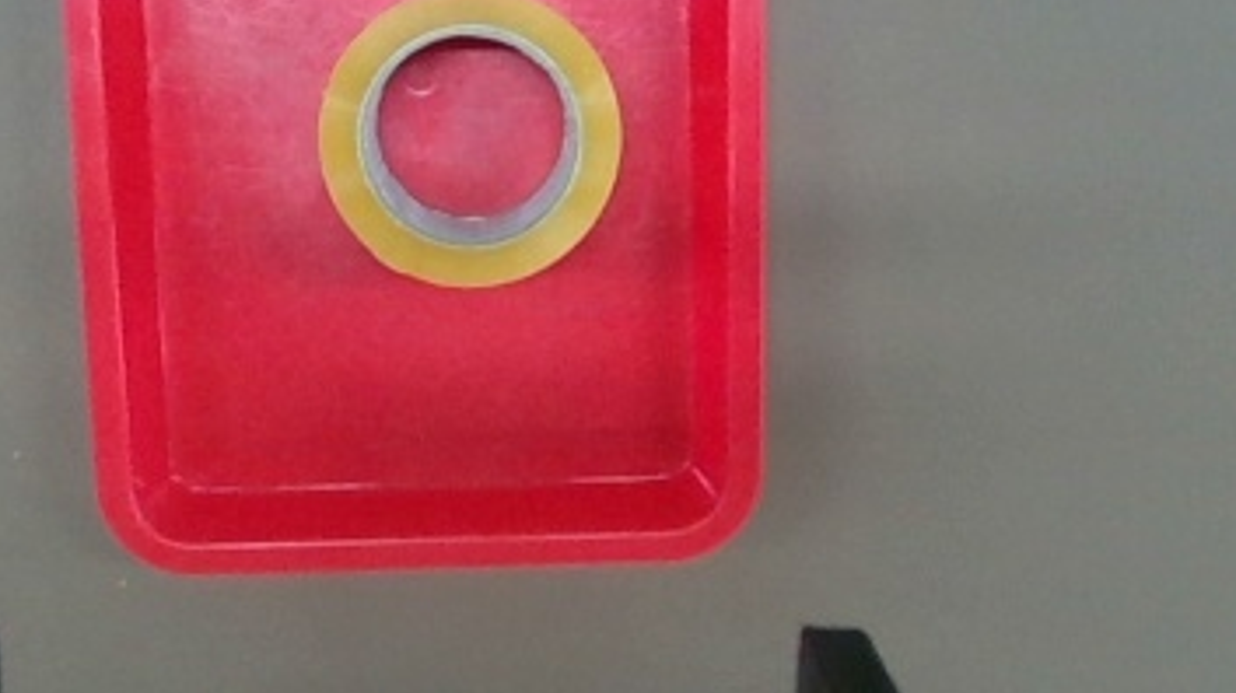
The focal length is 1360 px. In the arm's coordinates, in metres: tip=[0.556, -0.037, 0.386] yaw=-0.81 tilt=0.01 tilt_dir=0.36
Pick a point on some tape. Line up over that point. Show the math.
Tape: pixel (463, 250)
Going straight down, the gripper lands at: (457, 226)
Offset right in the image ~ 0.003 m
Offset up in the image ~ -0.006 m
Image right, in the arm's axes = (cos(yaw), sin(yaw)) = (cos(-0.81), sin(-0.81)) = (0.689, -0.724)
Image up, in the arm's axes = (-sin(yaw), cos(yaw)) = (0.724, 0.689)
Move = offset right * image right + offset up * image up = 0.003 * (0.689, -0.724) + (-0.006) * (0.724, 0.689) = (-0.002, -0.006) m
New position = tip + move = (0.556, -0.037) + (-0.002, -0.006) = (0.554, -0.043) m
Distance to move = sqrt((-0.002)**2 + (-0.006)**2) = 0.006 m
Already lined up (within 0.02 m)? 0.006 < 0.02, so yes
